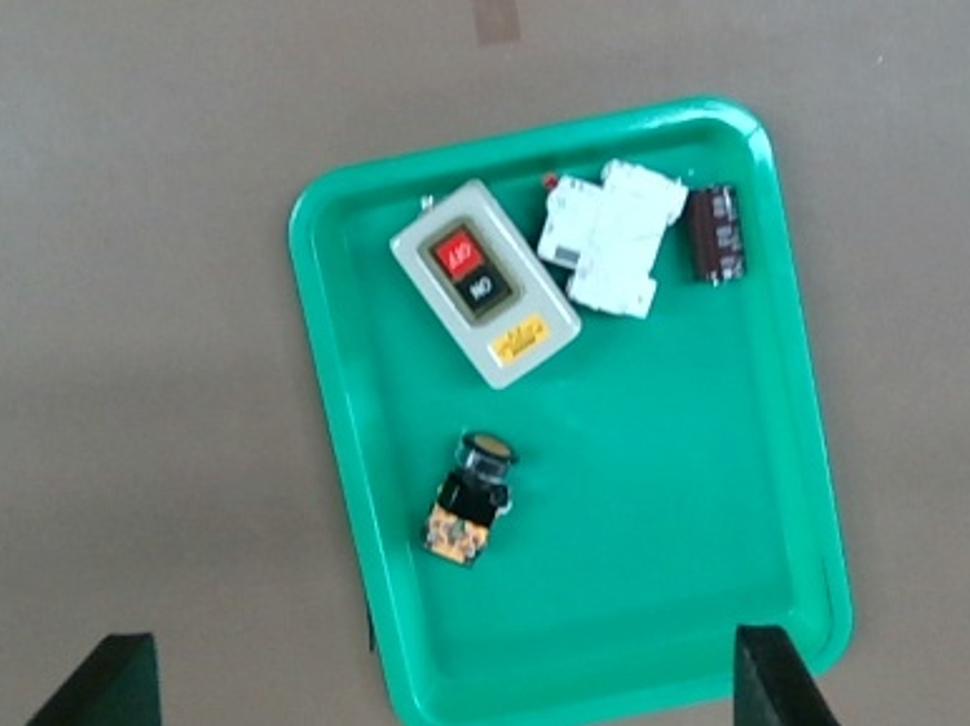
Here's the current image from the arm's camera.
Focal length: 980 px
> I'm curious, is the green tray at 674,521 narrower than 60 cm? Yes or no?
yes
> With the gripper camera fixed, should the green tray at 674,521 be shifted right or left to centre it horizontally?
left
